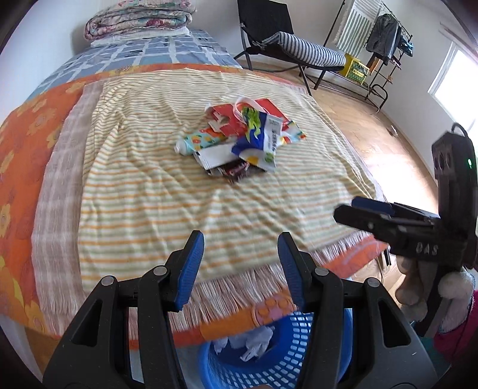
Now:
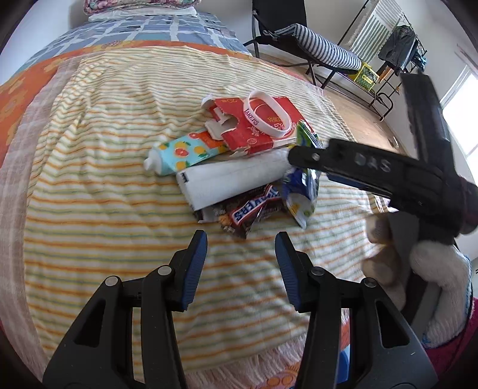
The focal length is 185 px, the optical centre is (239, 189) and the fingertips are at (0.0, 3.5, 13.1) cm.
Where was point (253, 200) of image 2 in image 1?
[242, 163]
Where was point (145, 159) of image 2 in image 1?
[175, 146]
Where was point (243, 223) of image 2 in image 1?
[236, 174]
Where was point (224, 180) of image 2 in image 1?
[223, 153]
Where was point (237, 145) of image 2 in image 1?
[230, 134]
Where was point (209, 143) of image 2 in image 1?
[212, 134]
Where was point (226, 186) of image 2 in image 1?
[225, 156]
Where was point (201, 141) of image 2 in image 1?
[208, 134]
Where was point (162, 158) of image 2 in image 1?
[186, 145]
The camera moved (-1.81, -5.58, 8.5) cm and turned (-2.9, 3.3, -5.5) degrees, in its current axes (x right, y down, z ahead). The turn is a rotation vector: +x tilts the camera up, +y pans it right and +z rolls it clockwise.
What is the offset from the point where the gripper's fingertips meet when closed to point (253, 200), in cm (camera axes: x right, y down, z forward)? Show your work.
Match in image 1: (242, 163)
Lens distortion: small
With the camera's turn undone = (242, 163) rotated by (2.9, -3.3, 5.5) degrees = (234, 153)
Parallax in y = 153 - 200 = -47 px
Pixels from centre = 153 - 189 = -36 px
Depth = (focal length × move down - pixels from centre × move ahead) / parallax = (185 × (-5.58) - (-36) × 8.5) / (-47) = (-1032.3 - (-306)) / (-47) = -726.3 / (-47) = 15.5 cm
Right of the camera = (x - centre x) × depth / focal length = (253 - 239) × 15.5 / 185 = 1.2 cm
Down from the camera = (y - centre y) × depth / focal length = (200 - 189) × 15.5 / 185 = 0.9 cm
Offset = (right, down, depth) - fingertips = (1.2, 0.9, 15.5) - (0.0, 3.5, 13.1) = (1.2, -2.6, 2.4) cm
Between the fingers? no
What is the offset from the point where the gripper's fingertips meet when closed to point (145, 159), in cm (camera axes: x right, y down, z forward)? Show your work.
Match in image 1: (175, 146)
Lens distortion: too large to triangulate
Estimated depth ≈ 13.8 cm
Right of the camera ≈ -7.8 cm
Down from the camera ≈ -2.4 cm
Offset = (right, down, depth) - fingertips = (-7.8, -2.4, 13.8) - (0.0, 3.5, 13.1) = (-7.8, -5.9, 0.7) cm
Between the fingers? no
